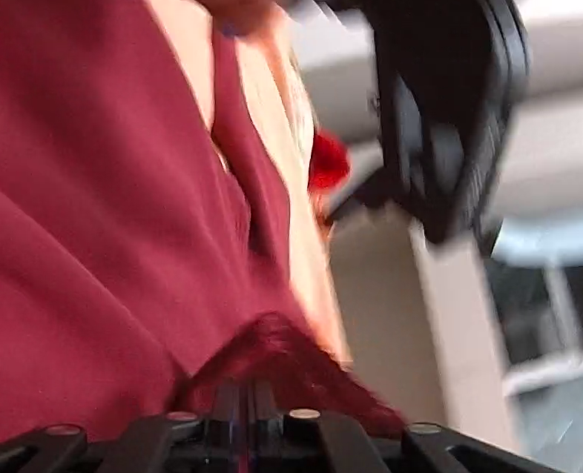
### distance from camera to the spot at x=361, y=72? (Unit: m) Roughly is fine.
2.2

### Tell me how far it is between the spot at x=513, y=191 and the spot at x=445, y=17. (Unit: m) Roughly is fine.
2.2

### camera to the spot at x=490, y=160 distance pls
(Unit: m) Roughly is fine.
0.2

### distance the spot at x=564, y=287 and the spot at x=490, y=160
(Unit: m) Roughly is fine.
2.6

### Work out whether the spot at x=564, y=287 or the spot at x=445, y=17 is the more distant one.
spot at x=564, y=287

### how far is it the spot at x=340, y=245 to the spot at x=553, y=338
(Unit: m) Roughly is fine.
1.2

